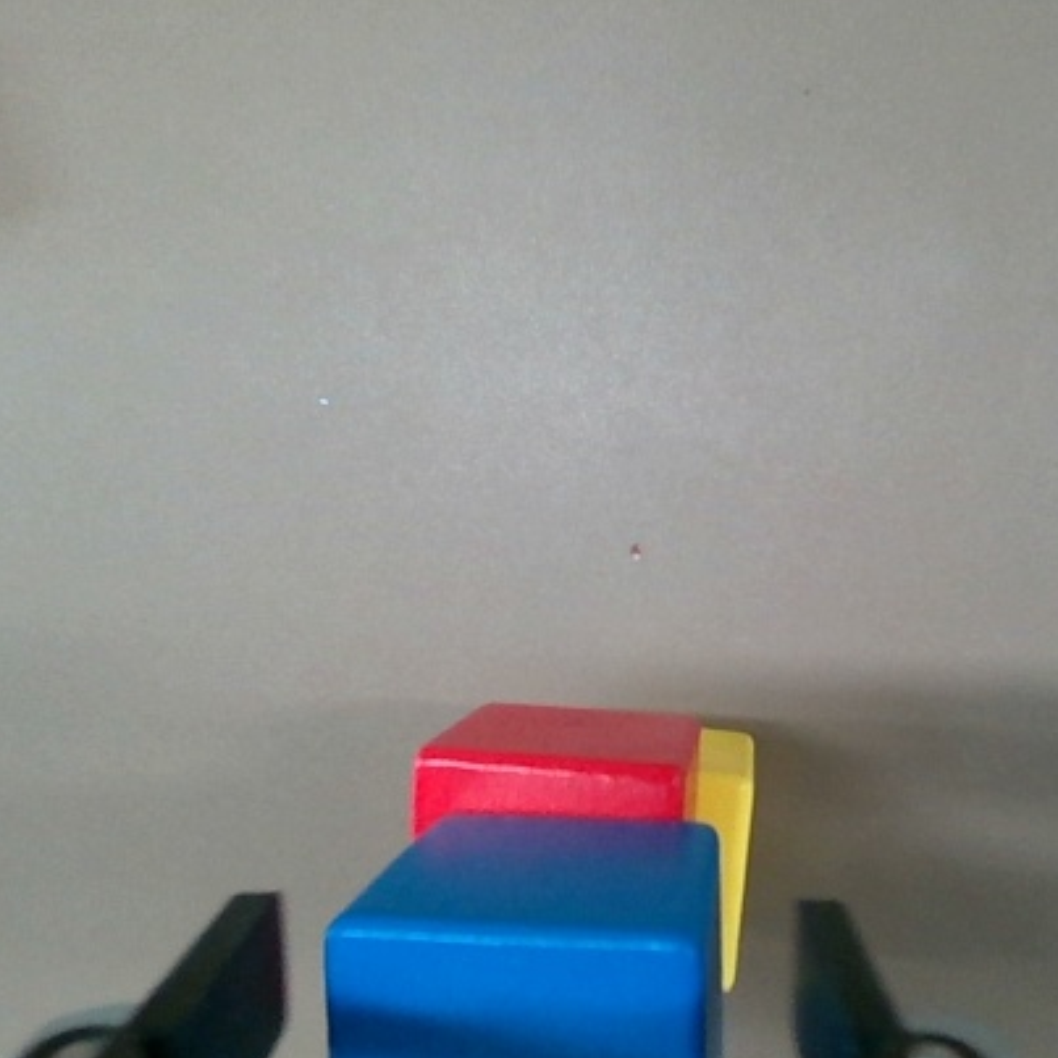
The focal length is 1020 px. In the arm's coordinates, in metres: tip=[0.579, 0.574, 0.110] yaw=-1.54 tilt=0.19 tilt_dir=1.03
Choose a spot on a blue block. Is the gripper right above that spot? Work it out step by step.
Blue block: at (526, 1012)
Going straight down, the gripper lands at: (548, 938)
Error right in the picture ≈ 0.006 m, ignoring height (the point only appears left of the landing spot because of the viewpoint)
Error up in the picture ≈ 0.005 m, ignoring height (the point only appears below the landing spot because of the viewpoint)
Picture right, in the arm's axes = (cos(yaw), sin(yaw)) = (cos(-1.54), sin(-1.54)) = (0.031, -1.000)
Picture up, in the arm's axes = (-sin(yaw), cos(yaw)) = (1.000, 0.031)
Move = error right × picture right + error up × picture up = 0.006 × (0.031, -1.000) + 0.005 × (1.000, 0.031) = (0.005, -0.006) m
New position = tip + move = (0.579, 0.574) + (0.005, -0.006) = (0.584, 0.568) m
Length of the move = √(0.005² + (-0.006)²) = 0.008 m
Lined up (within 0.02 m)? 0.008 < 0.02, so yes
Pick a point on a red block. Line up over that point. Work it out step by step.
Red block: at (552, 767)
Going straight down, the gripper lands at: (548, 938)
Error right in the picture ≈ -0.001 m
Error up in the picture ≈ 0.025 m
Picture right, in the arm's axes = (cos(yaw), sin(yaw)) = (cos(-1.54), sin(-1.54)) = (0.031, -1.000)
Picture up, in the arm's axes = (-sin(yaw), cos(yaw)) = (1.000, 0.031)
Move = error right × picture right + error up × picture up = -0.001 × (0.031, -1.000) + 0.025 × (1.000, 0.031) = (0.025, 0.002) m
New position = tip + move = (0.579, 0.574) + (0.025, 0.002) = (0.604, 0.576) m
Length of the move = √(0.025² + 0.002²) = 0.025 m
Lined up before moving (within 0.02 m)? 0.025 ≥ 0.02, so no
